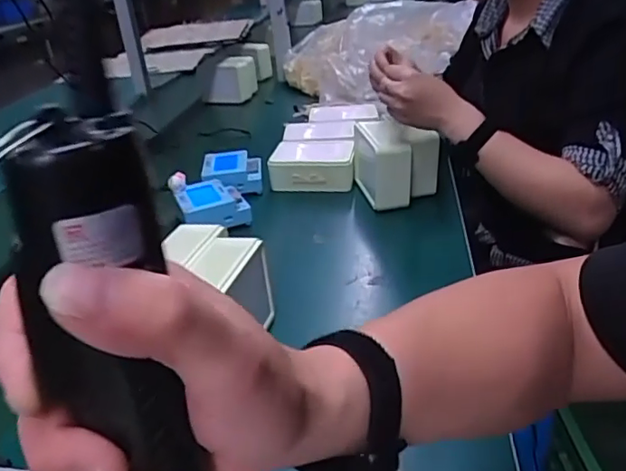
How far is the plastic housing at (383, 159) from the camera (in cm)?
88.3
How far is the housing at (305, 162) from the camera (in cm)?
98.4
